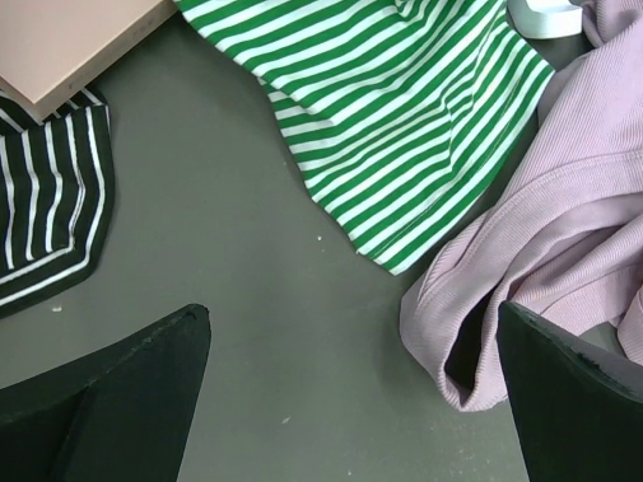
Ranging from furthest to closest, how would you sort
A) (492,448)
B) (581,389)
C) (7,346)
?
(492,448)
(7,346)
(581,389)

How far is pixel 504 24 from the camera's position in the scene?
1.012 ft

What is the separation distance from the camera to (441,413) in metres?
0.249

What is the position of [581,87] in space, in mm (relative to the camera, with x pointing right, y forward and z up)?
(147, 274, 87)

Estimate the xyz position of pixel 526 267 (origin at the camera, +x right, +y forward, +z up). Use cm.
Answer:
(10.6, 25.0, -1.4)

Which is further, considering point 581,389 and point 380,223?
point 380,223

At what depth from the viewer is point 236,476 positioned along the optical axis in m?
0.228

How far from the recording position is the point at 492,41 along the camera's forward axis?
0.302 meters

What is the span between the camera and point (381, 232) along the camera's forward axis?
0.263 m

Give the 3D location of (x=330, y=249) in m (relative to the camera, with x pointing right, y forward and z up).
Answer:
(0.005, 0.261, -0.005)

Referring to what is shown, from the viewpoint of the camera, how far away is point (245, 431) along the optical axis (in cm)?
23.3

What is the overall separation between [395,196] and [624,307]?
0.143 m

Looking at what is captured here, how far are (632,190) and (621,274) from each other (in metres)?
0.047

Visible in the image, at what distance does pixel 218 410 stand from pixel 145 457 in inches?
5.23

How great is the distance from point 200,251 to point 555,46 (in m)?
0.259

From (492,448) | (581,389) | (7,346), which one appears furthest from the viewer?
(492,448)

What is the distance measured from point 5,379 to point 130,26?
168 millimetres

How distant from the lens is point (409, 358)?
9.98 inches

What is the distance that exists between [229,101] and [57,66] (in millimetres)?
83

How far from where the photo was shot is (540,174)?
26.9cm

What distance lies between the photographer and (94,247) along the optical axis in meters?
0.238
